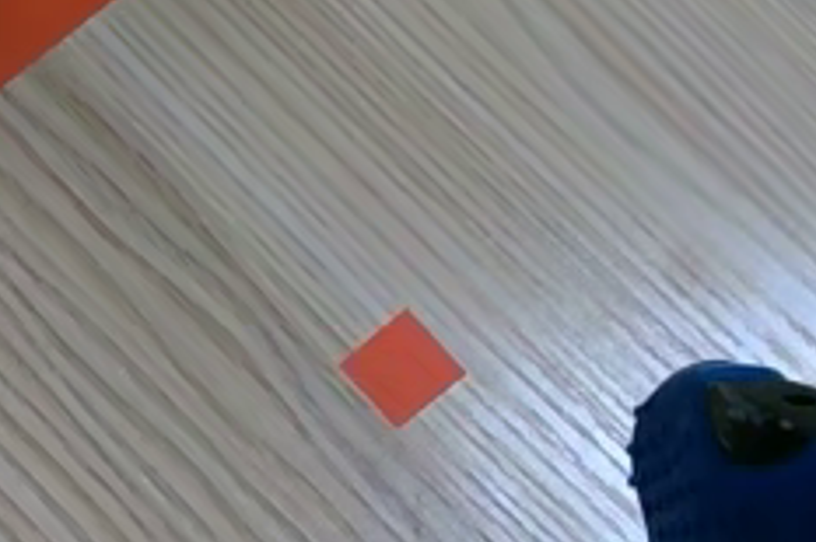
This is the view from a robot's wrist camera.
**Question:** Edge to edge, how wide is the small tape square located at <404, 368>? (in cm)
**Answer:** The small tape square located at <404, 368>: about 2.0 cm.

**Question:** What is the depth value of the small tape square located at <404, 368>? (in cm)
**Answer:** About 29.8 cm.

